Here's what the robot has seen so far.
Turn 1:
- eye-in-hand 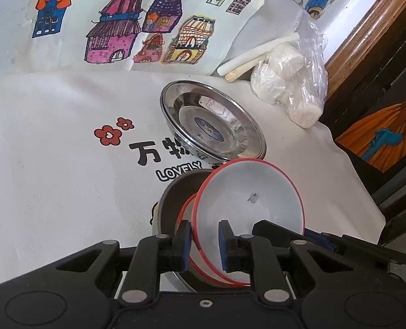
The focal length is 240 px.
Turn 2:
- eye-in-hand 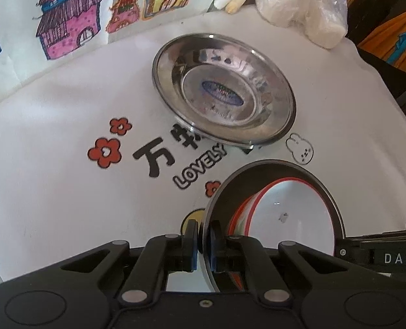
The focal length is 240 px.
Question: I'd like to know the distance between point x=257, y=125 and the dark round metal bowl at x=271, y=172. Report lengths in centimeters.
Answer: 9.0 cm

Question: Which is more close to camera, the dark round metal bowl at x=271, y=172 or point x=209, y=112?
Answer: the dark round metal bowl at x=271, y=172

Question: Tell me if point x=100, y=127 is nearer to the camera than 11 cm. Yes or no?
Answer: no

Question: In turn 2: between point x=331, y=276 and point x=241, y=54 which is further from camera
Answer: point x=241, y=54

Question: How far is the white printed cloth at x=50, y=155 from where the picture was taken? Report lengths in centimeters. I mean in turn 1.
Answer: 20.4 cm

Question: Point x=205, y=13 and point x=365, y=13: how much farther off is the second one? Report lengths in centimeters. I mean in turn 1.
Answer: 13.4 cm

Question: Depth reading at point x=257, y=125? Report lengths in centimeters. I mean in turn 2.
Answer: 25.2 cm

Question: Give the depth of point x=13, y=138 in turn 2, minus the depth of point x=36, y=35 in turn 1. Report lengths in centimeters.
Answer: -2.9 cm

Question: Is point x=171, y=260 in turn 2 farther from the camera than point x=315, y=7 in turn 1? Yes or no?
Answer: no

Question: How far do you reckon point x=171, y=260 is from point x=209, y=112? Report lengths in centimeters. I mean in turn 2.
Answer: 18.2 cm

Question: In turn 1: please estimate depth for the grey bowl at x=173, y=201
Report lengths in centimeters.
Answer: 18.6 cm

